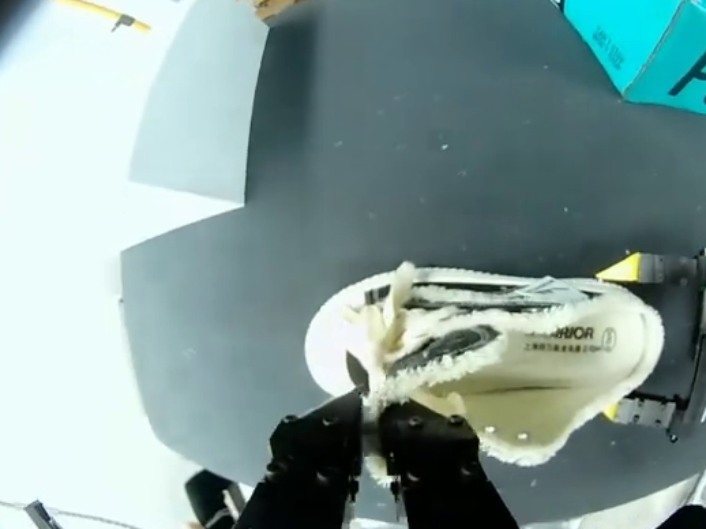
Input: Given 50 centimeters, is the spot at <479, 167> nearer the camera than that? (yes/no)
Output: Yes
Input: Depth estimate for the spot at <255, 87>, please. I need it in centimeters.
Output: Roughly 29.6 centimeters
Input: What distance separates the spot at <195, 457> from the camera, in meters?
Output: Roughly 0.351 meters
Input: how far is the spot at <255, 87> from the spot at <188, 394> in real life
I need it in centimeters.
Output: Roughly 42.5 centimeters
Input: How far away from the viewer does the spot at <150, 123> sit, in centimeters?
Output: Roughly 17.2 centimeters
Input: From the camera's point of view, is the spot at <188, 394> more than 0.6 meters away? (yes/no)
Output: No
